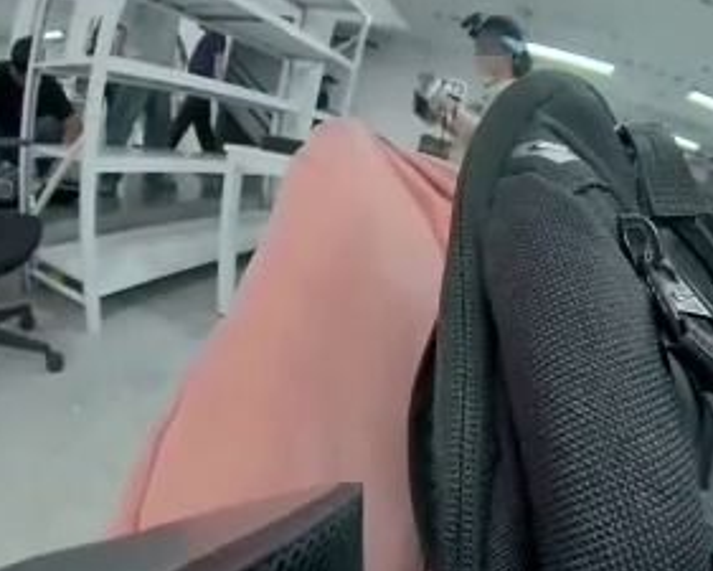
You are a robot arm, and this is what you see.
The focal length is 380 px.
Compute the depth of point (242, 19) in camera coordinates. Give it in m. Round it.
Maybe 2.00 meters.
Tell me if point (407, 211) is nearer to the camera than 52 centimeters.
yes
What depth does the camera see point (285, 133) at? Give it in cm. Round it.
Close to 321 centimeters.
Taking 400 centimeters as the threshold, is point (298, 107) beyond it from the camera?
no
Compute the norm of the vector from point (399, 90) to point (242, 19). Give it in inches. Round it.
Roughly 150 inches in a straight line.
